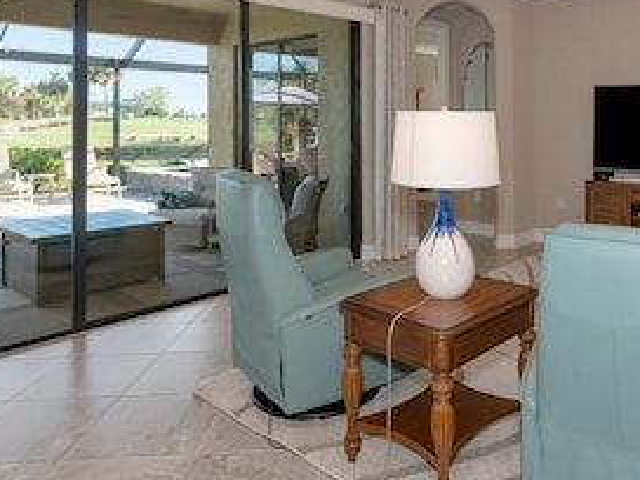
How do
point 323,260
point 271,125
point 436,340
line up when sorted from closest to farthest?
1. point 436,340
2. point 323,260
3. point 271,125

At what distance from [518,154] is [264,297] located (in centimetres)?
418

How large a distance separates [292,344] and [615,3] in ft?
15.4

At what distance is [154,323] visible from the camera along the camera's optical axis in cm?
429

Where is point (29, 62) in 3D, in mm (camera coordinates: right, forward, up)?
(-1662, 3834, 1090)

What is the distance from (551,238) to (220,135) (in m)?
3.64

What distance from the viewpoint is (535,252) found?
575cm

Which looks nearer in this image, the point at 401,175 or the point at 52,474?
the point at 401,175

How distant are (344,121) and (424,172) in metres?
3.57

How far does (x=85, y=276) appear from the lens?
423 centimetres

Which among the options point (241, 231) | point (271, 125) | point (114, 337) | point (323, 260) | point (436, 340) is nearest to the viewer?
point (436, 340)

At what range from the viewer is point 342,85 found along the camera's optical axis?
5474 mm

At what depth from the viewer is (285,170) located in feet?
17.4

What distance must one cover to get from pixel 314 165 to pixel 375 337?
136 inches

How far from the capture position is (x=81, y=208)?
13.6 ft

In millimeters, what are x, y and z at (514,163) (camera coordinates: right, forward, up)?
(2067, 5858, 810)

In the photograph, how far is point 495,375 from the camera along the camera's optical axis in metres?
3.10

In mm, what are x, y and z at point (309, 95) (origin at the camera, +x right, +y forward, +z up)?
(-47, 5353, 1335)

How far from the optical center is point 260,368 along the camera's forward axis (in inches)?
111

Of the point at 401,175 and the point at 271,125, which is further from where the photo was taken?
the point at 271,125

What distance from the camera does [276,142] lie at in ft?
17.0

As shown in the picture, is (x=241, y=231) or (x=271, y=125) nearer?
(x=241, y=231)

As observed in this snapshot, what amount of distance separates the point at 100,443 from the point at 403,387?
52.5 inches
